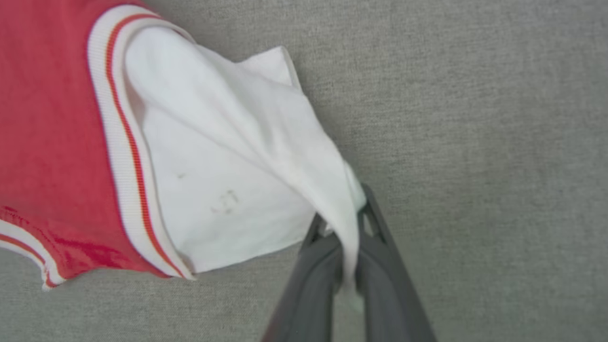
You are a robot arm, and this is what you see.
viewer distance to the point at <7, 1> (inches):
6
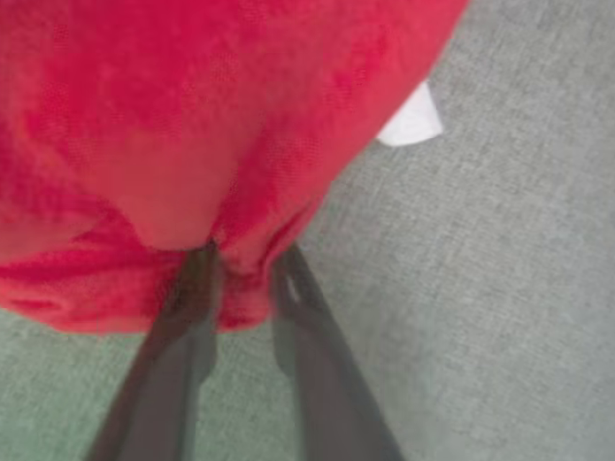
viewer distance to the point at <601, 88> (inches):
4
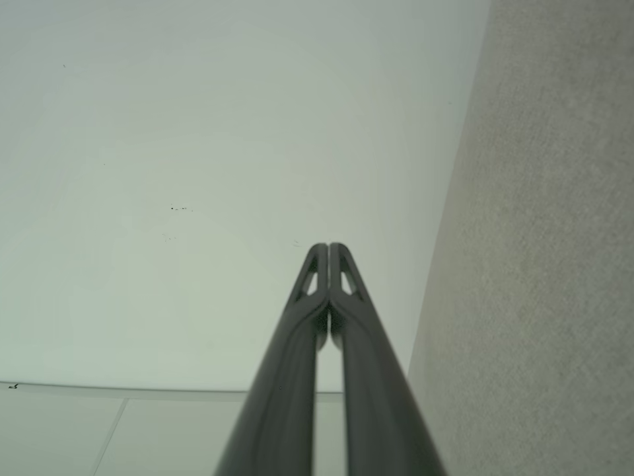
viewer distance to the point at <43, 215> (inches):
28
